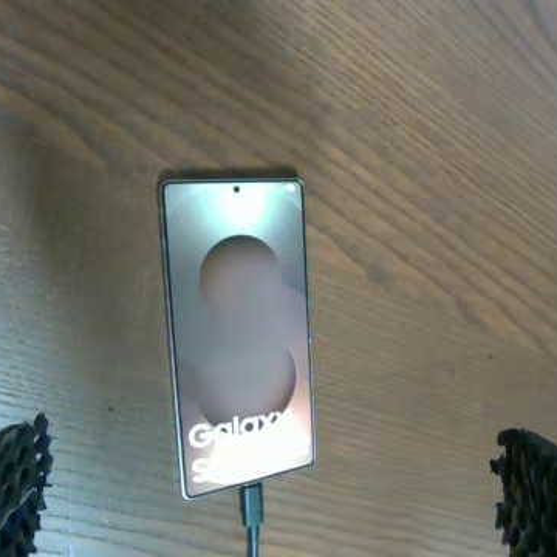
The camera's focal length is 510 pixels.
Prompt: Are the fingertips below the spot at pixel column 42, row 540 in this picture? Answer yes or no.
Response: No.

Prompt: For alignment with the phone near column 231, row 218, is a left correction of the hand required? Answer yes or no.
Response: yes

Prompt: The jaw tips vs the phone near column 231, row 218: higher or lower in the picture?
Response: Lower.

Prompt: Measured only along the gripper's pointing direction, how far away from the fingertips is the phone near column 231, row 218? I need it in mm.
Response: 171 millimetres.

